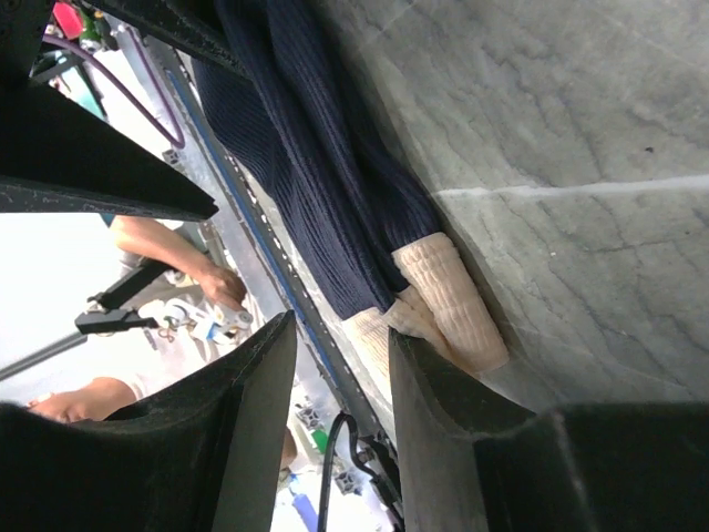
(1) Within 4 cm, is the end effector aimed at the navy cloth at (290, 122)? Answer yes or no.
Solution: no
(2) Would a 1 cm advance of the TCP along its approach vector fall short of the navy cloth at (290, 122)? Answer yes or no.
Solution: yes
